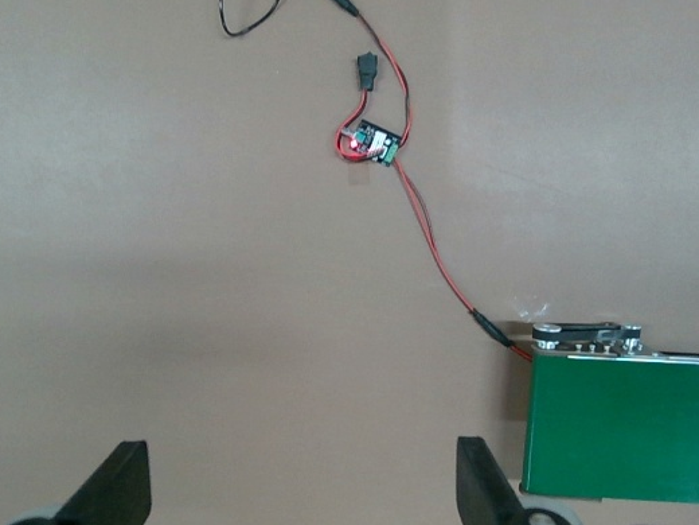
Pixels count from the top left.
I need the actual distance from the surface at [61, 236] to the surface at [551, 391], not the on-screen one.
A: 26.0 centimeters B: 56.5 centimeters C: 38.3 centimeters
B
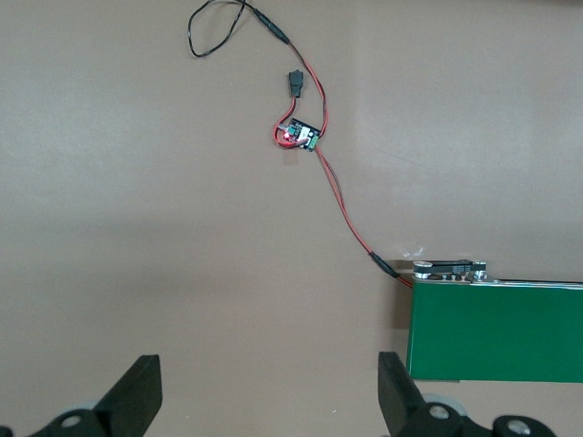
I need the actual distance from the surface at [127, 53] to the surface at [224, 59], not the on-screen one.
A: 22.8 centimeters B: 14.5 centimeters
B
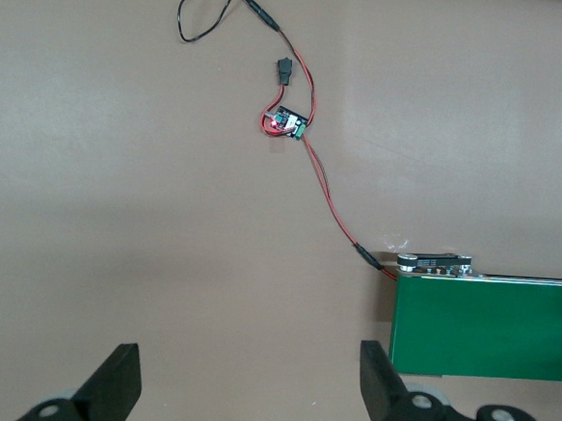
I need the actual distance from the surface at [512, 320] to the surface at [406, 404], not the on-screen one.
A: 105.5 centimeters B: 28.8 centimeters C: 15.1 centimeters D: 55.1 centimeters
D
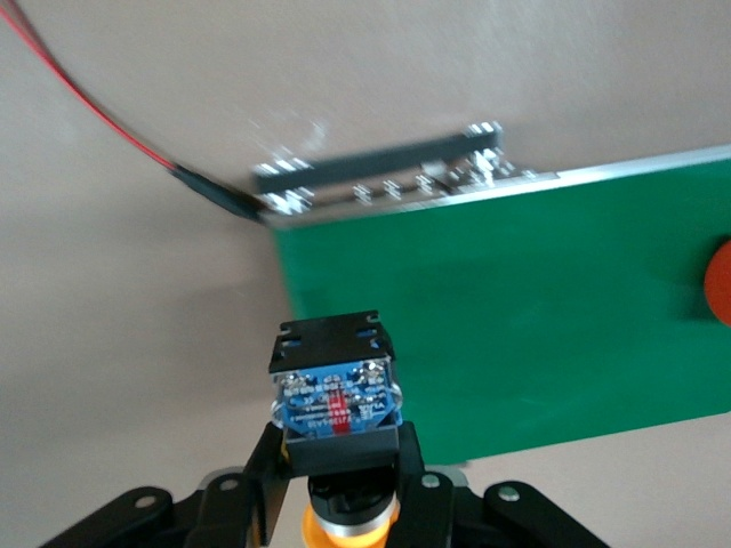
I need the actual distance from the surface at [262, 61] to the surface at [121, 341], not the on-screen one.
A: 28.7 centimeters B: 19.3 centimeters
B
